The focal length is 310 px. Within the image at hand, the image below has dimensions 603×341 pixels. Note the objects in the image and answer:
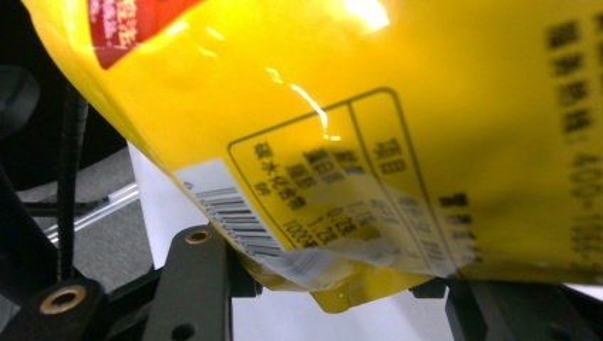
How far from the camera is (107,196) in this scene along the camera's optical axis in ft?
3.768

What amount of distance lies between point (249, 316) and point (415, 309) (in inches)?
3.22

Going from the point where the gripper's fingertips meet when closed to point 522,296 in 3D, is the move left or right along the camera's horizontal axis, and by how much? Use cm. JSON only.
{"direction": "right", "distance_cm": 3.2}

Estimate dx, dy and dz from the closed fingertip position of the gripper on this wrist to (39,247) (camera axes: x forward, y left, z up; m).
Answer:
(0.179, 0.258, -0.067)

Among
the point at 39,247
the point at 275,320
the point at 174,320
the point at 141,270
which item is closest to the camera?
the point at 174,320

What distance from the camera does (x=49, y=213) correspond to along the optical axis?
1.087 m

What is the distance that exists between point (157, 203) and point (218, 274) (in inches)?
7.01

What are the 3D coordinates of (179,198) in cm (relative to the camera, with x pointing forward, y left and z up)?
(22.1, 8.7, -2.0)

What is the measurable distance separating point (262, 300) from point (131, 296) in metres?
0.102

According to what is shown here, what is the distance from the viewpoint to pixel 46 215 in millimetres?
1090

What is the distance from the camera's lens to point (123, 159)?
1.251 m

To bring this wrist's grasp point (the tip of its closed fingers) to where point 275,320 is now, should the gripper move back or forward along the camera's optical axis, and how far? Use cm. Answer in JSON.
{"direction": "forward", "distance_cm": 4.1}

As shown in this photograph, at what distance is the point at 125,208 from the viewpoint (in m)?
1.127

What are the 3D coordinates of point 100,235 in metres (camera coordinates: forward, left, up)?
(1.075, 0.703, -0.228)

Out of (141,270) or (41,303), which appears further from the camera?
(141,270)

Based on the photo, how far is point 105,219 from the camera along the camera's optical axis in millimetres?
1117

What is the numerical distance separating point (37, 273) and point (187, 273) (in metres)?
0.339

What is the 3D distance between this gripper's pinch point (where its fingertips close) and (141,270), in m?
1.040

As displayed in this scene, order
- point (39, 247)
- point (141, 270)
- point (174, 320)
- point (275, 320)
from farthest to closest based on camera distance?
1. point (141, 270)
2. point (39, 247)
3. point (275, 320)
4. point (174, 320)

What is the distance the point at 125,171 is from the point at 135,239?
0.316m

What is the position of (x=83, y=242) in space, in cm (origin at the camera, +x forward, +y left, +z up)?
(106.9, 75.9, -25.2)

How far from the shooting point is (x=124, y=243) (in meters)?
1.033

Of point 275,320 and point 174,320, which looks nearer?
point 174,320

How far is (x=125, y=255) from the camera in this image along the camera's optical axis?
1.004 m

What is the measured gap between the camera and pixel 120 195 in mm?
1146

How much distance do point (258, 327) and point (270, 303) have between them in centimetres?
1.3
